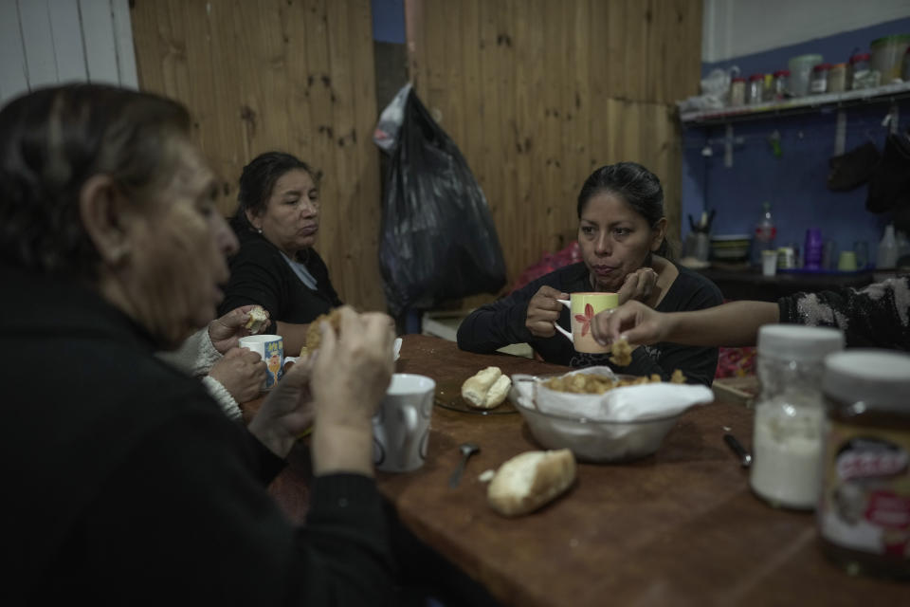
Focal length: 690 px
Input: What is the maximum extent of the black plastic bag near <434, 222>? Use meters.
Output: approx. 0.744m
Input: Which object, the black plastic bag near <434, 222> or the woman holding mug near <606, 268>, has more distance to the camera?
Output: the black plastic bag
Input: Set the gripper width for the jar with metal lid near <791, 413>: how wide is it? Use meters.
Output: approx. 0.068m
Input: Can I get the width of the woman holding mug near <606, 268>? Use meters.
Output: approx. 0.423m
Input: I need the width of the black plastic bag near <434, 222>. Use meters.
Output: approx. 0.377m
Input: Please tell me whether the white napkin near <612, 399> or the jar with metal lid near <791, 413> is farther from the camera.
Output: the white napkin
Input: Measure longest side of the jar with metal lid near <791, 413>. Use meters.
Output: approx. 0.185m
